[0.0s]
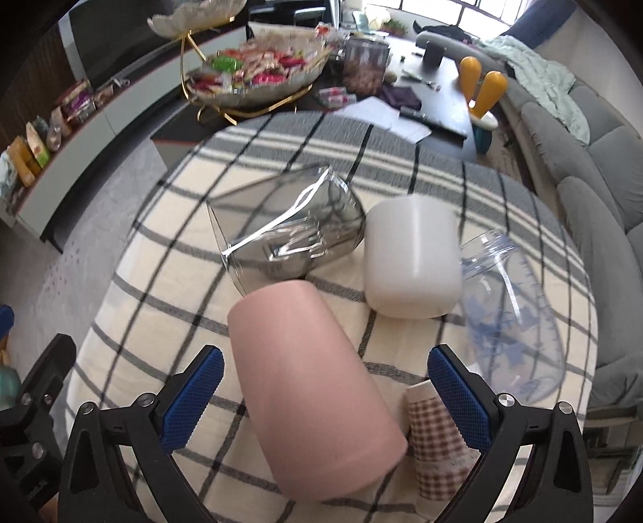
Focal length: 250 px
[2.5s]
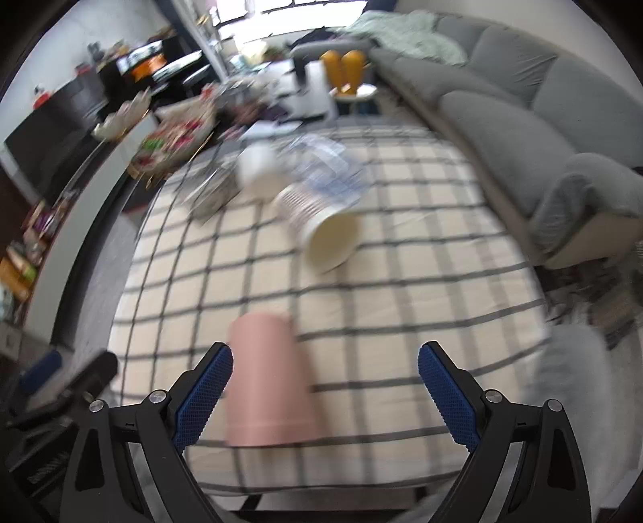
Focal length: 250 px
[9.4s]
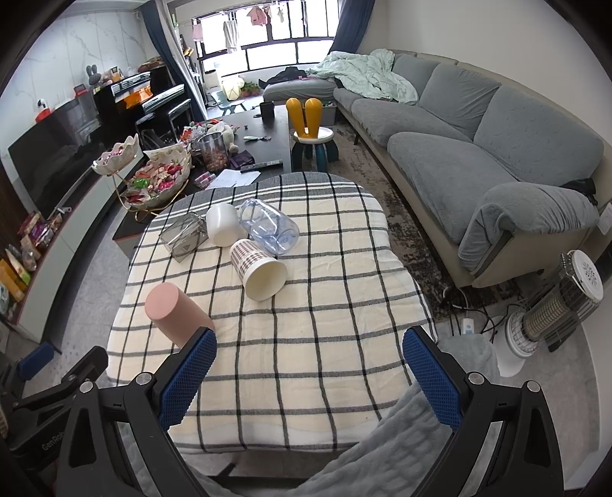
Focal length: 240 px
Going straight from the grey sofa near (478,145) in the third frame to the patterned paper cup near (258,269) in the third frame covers 1.44 metres.
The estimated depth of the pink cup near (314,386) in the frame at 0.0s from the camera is 0.10 metres.
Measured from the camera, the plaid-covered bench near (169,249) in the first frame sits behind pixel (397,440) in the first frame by 0.10 metres.
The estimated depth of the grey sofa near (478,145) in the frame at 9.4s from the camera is 0.99 metres.
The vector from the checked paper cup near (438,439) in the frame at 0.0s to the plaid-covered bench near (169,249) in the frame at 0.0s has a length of 0.25 metres.
